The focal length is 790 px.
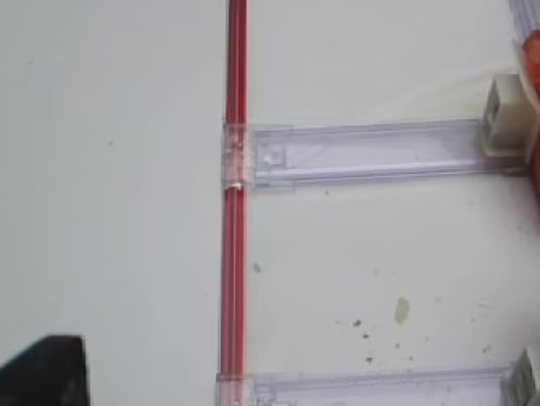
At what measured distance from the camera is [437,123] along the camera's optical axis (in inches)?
16.26

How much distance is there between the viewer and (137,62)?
1.493ft

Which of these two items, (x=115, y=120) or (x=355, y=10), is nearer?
(x=115, y=120)

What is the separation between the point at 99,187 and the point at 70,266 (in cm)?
4.6

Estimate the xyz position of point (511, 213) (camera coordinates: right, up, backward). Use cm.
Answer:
(11.8, -0.5, -37.9)

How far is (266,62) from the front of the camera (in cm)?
44.7

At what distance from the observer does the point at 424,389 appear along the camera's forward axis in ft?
1.098

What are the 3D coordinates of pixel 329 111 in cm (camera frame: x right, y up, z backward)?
(3.2, 4.9, -42.3)

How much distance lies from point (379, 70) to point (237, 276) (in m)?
0.147

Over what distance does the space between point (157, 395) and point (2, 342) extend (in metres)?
0.077

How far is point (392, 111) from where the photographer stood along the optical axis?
1.376 feet

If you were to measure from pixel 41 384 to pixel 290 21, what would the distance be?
0.384 m

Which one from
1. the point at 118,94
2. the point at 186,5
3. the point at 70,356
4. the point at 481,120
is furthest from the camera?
the point at 186,5

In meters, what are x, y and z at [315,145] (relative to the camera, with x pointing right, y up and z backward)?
(0.024, 0.030, -0.411)

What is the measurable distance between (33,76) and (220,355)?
204 millimetres

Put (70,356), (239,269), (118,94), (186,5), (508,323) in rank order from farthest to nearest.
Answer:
(186,5) → (118,94) → (239,269) → (508,323) → (70,356)

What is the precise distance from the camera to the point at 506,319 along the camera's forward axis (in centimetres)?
34.9

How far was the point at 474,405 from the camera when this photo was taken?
1.079 feet

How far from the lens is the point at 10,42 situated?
1.546ft

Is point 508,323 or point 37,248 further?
point 37,248

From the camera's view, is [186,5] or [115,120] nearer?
[115,120]

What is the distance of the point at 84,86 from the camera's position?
17.61 inches

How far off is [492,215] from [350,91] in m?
0.106
